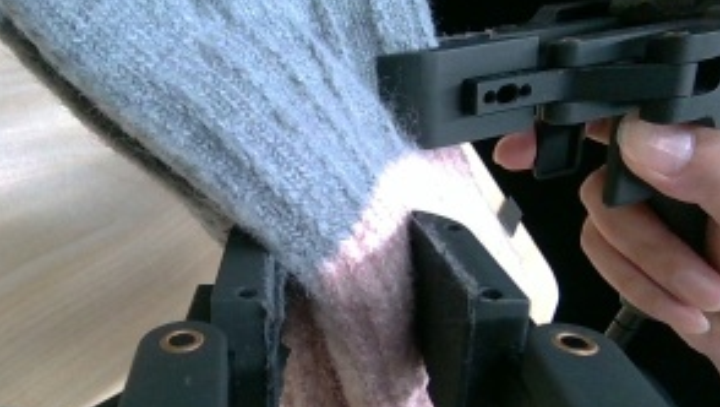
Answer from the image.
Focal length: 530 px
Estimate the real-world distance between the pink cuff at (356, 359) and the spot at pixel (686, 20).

12.3 centimetres

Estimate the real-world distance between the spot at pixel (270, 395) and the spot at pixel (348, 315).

2.0 centimetres

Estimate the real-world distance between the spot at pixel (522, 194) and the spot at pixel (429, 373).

44.8 centimetres

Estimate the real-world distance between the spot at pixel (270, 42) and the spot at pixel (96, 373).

13.1 centimetres

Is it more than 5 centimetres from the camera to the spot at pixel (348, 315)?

yes

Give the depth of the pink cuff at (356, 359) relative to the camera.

8.9 centimetres

